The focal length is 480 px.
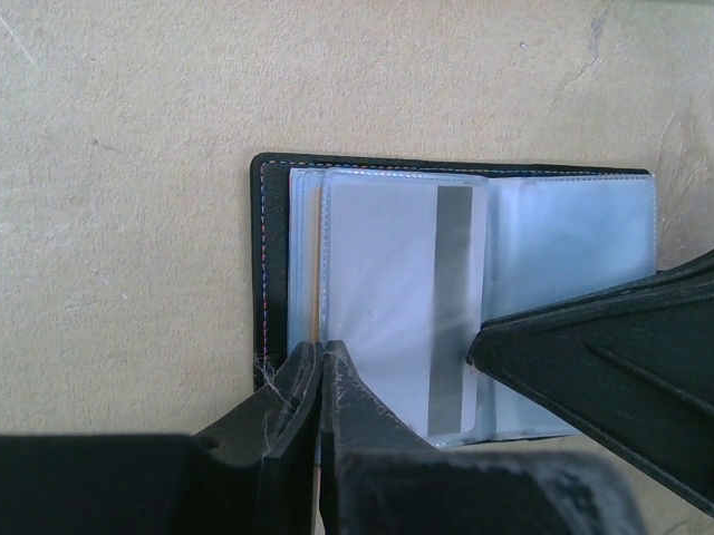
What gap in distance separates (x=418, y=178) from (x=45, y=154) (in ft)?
0.362

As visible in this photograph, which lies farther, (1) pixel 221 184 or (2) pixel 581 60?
(2) pixel 581 60

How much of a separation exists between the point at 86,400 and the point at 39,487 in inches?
5.04

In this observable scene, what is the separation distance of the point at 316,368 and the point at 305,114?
0.085m

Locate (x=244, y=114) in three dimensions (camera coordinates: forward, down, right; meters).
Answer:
(0.150, -0.048, -0.035)

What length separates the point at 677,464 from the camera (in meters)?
0.134

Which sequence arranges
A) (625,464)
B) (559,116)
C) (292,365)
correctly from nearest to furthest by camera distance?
(292,365) → (559,116) → (625,464)

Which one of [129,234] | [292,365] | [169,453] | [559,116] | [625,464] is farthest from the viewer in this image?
[625,464]

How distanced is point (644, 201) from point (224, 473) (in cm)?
18.5

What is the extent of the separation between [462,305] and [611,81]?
0.377ft

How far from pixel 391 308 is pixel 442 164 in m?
0.056

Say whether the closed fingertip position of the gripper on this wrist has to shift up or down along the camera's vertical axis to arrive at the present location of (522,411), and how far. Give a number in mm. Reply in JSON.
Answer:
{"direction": "down", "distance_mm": 27}

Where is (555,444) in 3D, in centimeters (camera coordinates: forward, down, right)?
(19.0, 7.0, 7.8)

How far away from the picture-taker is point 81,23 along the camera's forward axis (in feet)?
0.441

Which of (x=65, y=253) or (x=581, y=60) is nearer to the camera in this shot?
(x=65, y=253)

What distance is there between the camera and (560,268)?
0.562ft

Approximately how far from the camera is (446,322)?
16.2cm

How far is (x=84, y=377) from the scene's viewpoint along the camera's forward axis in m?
0.139

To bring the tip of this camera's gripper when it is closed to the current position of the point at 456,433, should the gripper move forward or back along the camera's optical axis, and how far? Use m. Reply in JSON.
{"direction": "forward", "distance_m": 0.021}

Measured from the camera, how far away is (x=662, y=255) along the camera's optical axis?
8.17 inches

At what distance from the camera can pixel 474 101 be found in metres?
0.175

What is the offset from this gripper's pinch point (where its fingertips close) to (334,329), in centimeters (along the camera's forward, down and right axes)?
(0.5, -0.7, 0.3)

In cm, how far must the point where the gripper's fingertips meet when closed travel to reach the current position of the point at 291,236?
3.7

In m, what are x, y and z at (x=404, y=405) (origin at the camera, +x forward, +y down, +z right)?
(0.161, 0.046, 0.016)

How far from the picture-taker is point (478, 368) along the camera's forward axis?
0.157m

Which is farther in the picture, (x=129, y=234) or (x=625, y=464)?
(x=625, y=464)

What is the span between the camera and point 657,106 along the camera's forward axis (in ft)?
0.664
